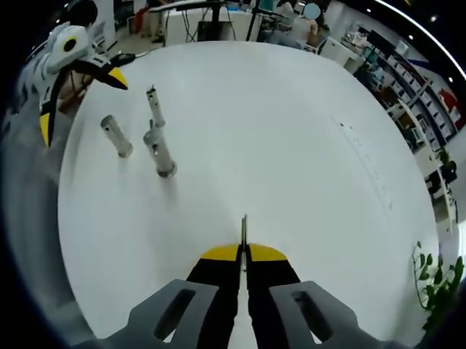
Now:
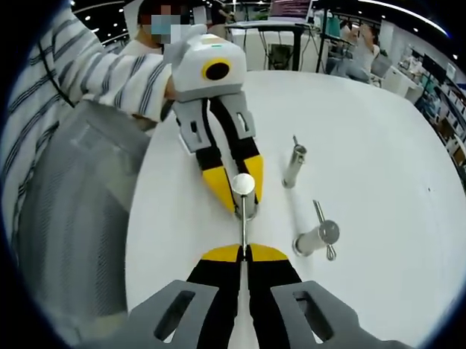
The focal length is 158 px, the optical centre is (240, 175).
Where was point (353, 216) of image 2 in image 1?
[226, 143]
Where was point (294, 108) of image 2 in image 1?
[186, 71]
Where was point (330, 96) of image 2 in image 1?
[230, 57]
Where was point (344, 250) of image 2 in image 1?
[216, 172]
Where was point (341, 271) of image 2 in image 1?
[215, 192]
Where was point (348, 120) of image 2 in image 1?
[241, 72]
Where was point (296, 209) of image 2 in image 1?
[168, 143]
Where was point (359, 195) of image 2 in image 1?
[235, 126]
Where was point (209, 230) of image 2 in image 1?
[106, 172]
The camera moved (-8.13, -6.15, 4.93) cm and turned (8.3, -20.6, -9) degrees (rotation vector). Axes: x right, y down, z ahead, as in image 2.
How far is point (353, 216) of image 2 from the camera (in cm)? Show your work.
In image 1: (226, 143)
Lens distortion: too large to triangulate
Depth ≈ 15.9 cm
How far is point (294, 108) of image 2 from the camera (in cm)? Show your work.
In image 1: (186, 71)
Lens distortion: too large to triangulate
Depth ≈ 28.6 cm
